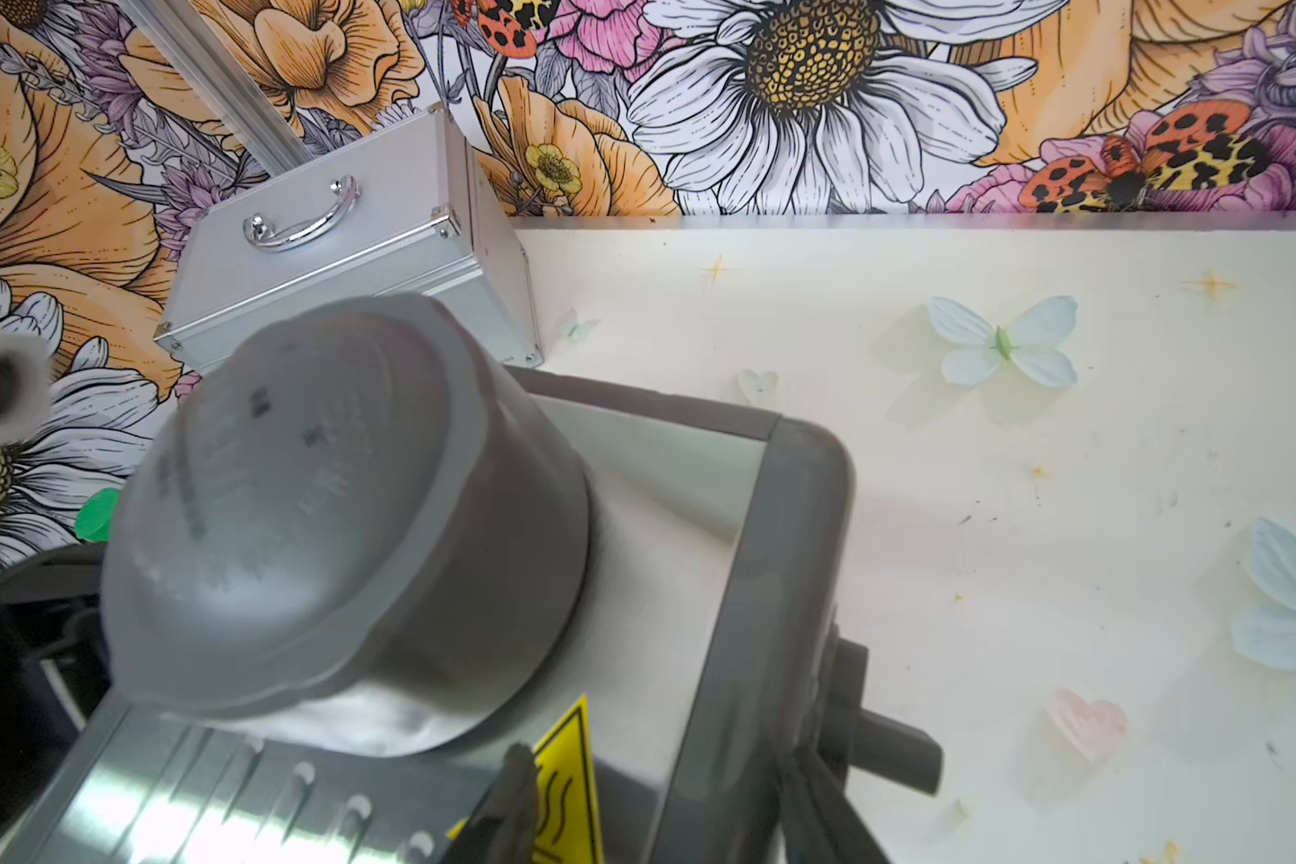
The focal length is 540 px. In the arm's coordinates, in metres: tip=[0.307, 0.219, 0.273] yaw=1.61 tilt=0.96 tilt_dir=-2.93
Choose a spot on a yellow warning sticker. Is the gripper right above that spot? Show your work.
Yellow warning sticker: pixel (571, 793)
Going straight down, the gripper lands at: (663, 772)
Gap right in the image: about -0.016 m
Gap up in the image: about -0.003 m
Image right, in the arm's axes = (cos(yaw), sin(yaw)) = (cos(1.61), sin(1.61)) = (-0.039, 0.999)
Image up, in the arm's axes = (-sin(yaw), cos(yaw)) = (-0.999, -0.039)
Move = gap right * image right + gap up * image up = -0.016 * (-0.039, 0.999) + (-0.003) * (-0.999, -0.039) = (0.004, -0.016) m
Target = tip + move = (0.307, 0.219) + (0.004, -0.016) = (0.311, 0.203) m
Distance to move = sqrt(0.004^2 + (-0.016)^2) = 0.016 m
Lined up (within 0.02 m)? 0.016 < 0.02, so yes
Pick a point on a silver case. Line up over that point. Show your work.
Silver case: pixel (346, 242)
Going straight down, the gripper lands at: (663, 772)
Gap right in the image: about -0.274 m
Gap up in the image: about 0.322 m
Image right, in the arm's axes = (cos(yaw), sin(yaw)) = (cos(1.61), sin(1.61)) = (-0.039, 0.999)
Image up, in the arm's axes = (-sin(yaw), cos(yaw)) = (-0.999, -0.039)
Move = gap right * image right + gap up * image up = -0.274 * (-0.039, 0.999) + 0.322 * (-0.999, -0.039) = (-0.311, -0.286) m
Target = tip + move = (0.307, 0.219) + (-0.311, -0.286) = (-0.004, -0.067) m
Distance to move = sqrt((-0.311)^2 + (-0.286)^2) = 0.423 m
Lined up before the move (within 0.02 m)? 0.423 >= 0.02, so no
